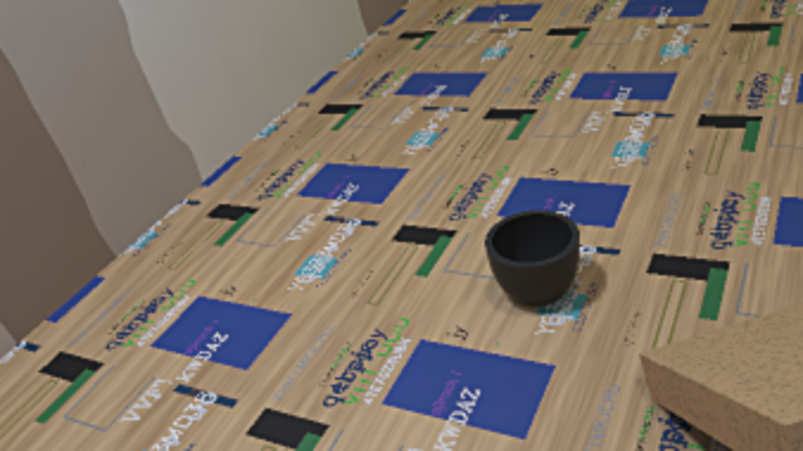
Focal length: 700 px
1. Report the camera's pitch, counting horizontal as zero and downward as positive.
about 34 degrees
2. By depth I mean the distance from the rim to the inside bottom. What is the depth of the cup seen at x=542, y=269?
about 1.4in
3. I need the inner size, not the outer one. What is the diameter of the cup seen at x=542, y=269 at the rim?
about 1.9in
